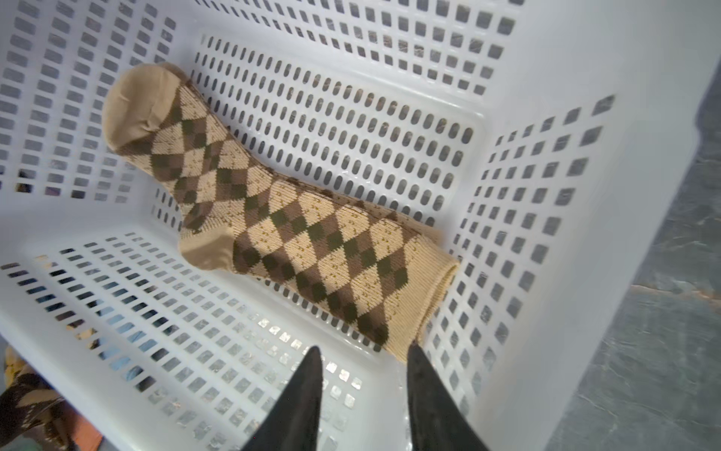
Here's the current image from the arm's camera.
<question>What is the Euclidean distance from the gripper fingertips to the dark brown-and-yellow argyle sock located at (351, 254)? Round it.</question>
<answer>3 inches.</answer>
